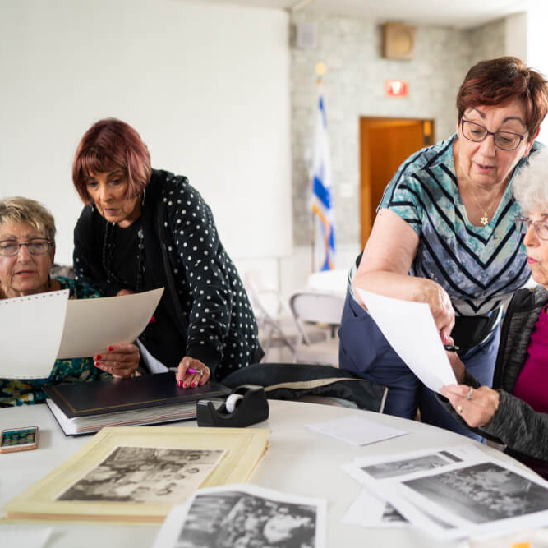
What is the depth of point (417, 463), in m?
1.174
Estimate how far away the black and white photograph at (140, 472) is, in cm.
109.6
